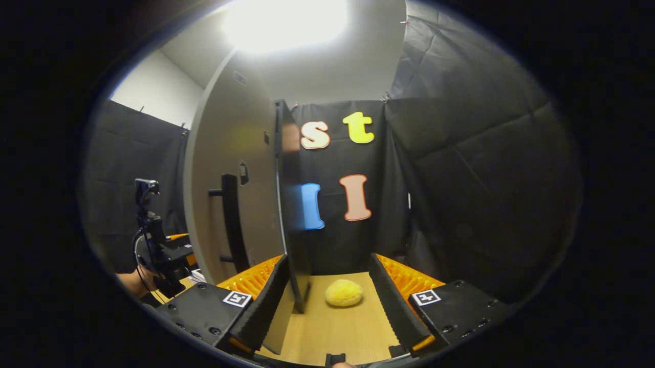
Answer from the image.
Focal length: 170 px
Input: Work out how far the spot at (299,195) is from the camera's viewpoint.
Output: 72.2 cm
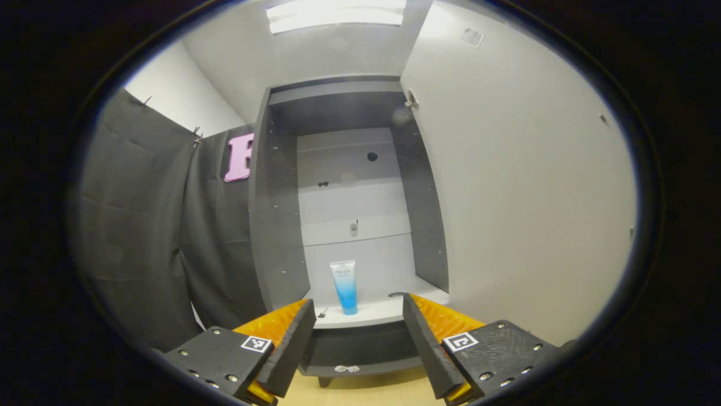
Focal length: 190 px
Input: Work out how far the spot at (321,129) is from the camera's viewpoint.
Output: 69.0 cm
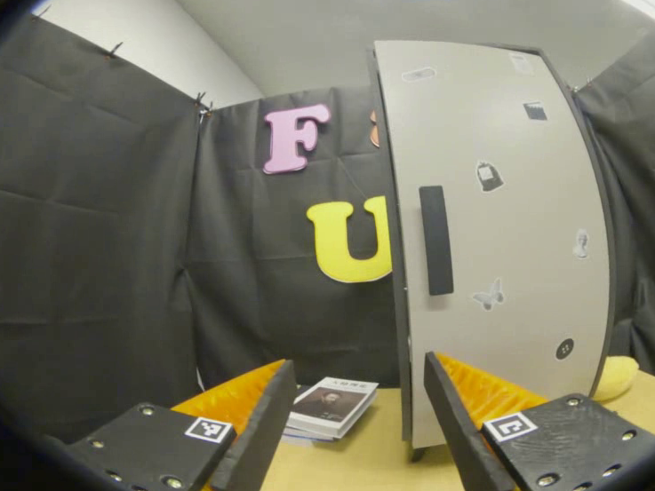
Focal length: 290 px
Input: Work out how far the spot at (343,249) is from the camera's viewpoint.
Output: 99.0 cm
